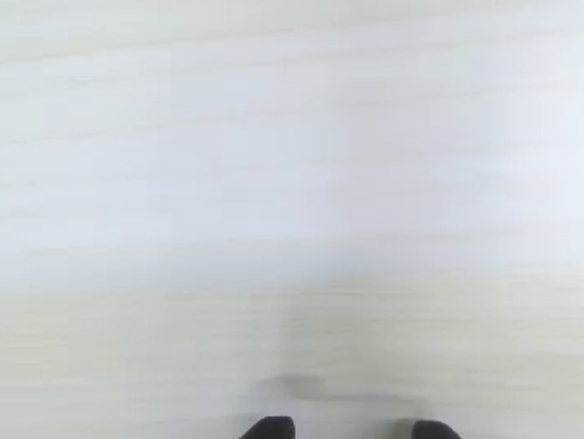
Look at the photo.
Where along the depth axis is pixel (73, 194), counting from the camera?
Estimated at 5.7 in.
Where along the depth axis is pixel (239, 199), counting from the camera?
Estimated at 5.4 in.
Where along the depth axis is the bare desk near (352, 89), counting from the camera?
Estimated at 5.3 in.
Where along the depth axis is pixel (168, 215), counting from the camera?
Estimated at 5.5 in.
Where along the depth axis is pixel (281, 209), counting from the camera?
Estimated at 5.3 in.
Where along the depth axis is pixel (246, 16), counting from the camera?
Estimated at 5.5 in.
